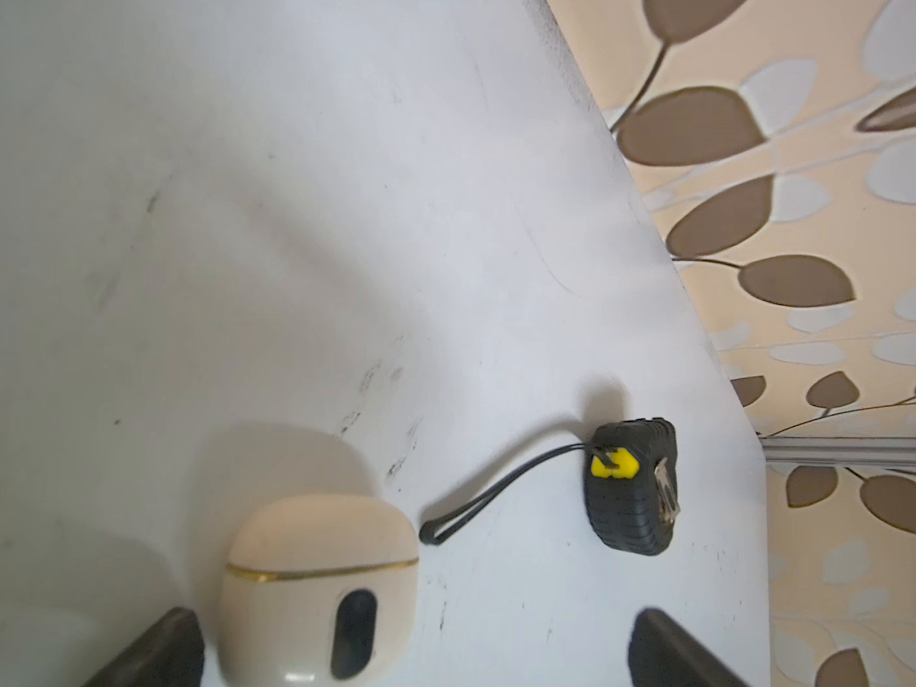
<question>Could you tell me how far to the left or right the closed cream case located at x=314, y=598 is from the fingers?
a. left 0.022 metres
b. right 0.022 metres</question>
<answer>a</answer>
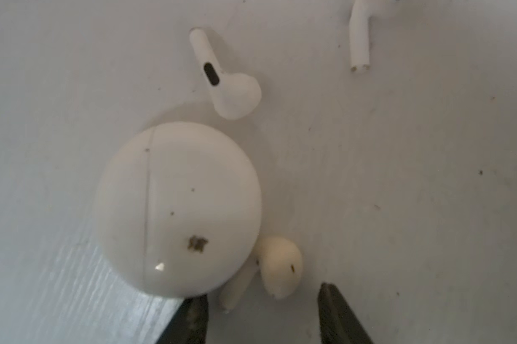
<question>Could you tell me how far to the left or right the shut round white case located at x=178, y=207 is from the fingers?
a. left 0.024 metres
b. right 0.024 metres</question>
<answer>a</answer>
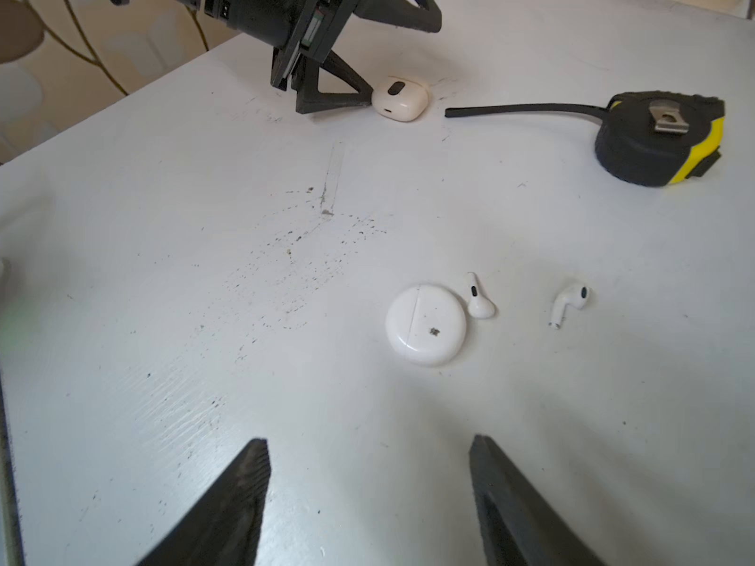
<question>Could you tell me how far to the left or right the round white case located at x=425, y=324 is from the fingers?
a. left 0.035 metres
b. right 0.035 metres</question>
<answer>b</answer>
